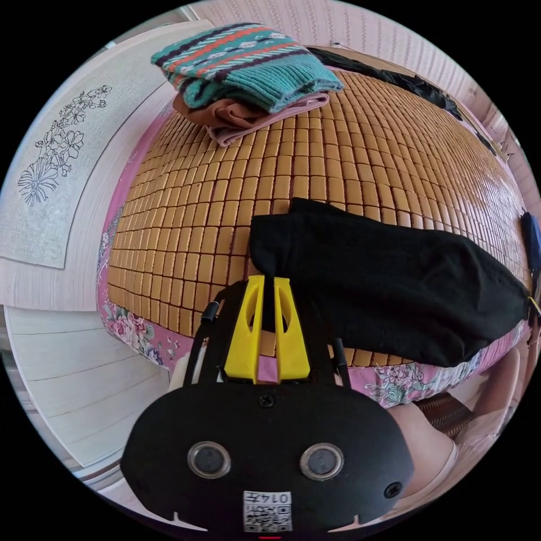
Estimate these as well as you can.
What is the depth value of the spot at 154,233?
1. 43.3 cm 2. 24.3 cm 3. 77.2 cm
2
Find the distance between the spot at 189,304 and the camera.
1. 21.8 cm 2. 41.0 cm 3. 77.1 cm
1
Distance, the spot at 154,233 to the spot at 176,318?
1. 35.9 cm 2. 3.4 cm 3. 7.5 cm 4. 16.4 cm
4
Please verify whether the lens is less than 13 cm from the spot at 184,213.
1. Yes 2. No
2
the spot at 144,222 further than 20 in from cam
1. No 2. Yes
1
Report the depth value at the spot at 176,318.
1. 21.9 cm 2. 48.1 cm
1
